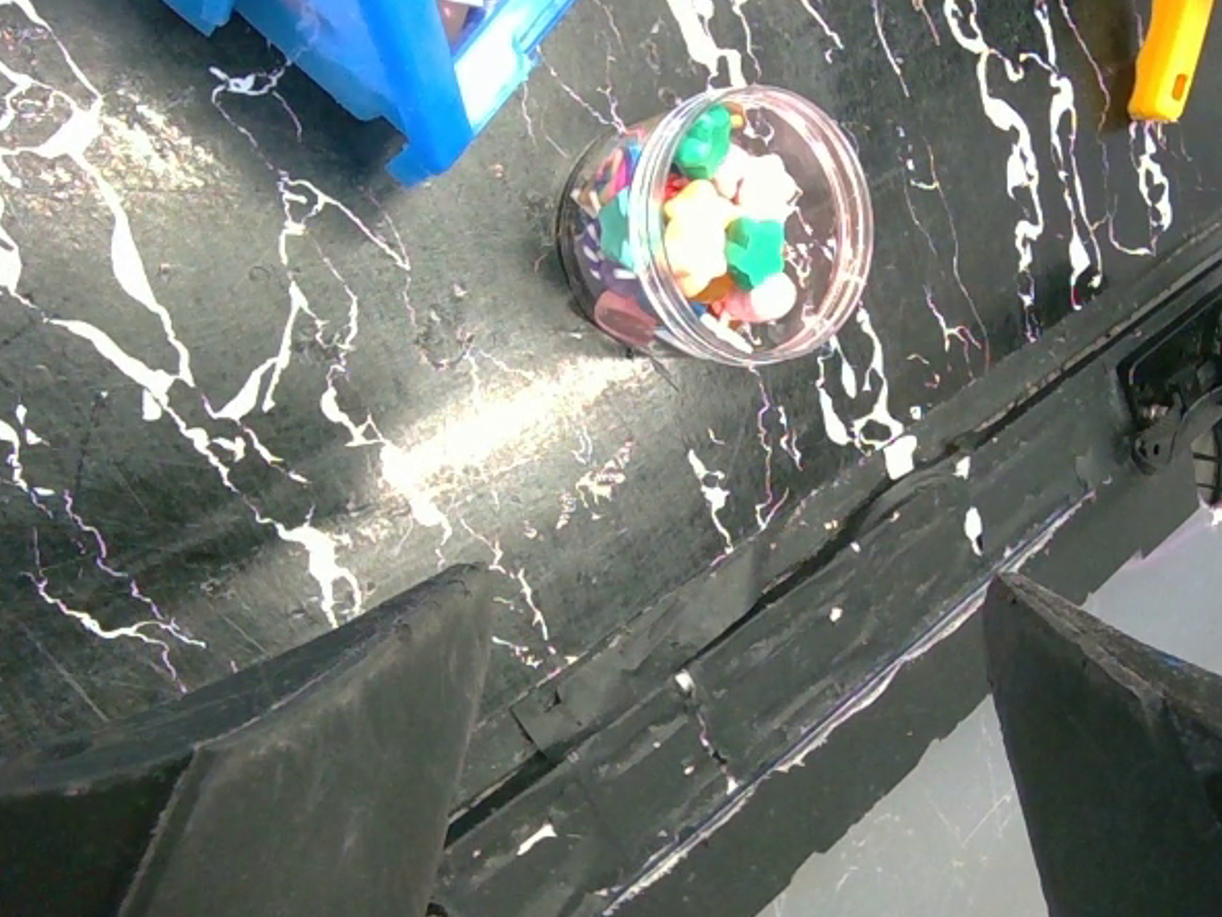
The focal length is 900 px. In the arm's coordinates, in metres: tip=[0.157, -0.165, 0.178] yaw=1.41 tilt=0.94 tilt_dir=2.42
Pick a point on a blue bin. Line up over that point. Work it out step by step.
Blue bin: pixel (413, 73)
Where the gripper would land: (435, 484)
Gap right in the image ≈ -0.027 m
Gap up in the image ≈ 0.097 m
Image right, in the arm's axes = (cos(yaw), sin(yaw)) = (cos(1.41), sin(1.41)) = (0.160, 0.987)
Image up, in the arm's axes = (-sin(yaw), cos(yaw)) = (-0.987, 0.160)
Move = gap right * image right + gap up * image up = -0.027 * (0.160, 0.987) + 0.097 * (-0.987, 0.160) = (-0.100, -0.011) m
New position = tip + move = (0.157, -0.165) + (-0.100, -0.011) = (0.057, -0.176) m
Distance to move = sqrt((-0.100)^2 + (-0.011)^2) = 0.101 m
Lined up before the move (within 0.02 m)? 0.101 >= 0.02, so no
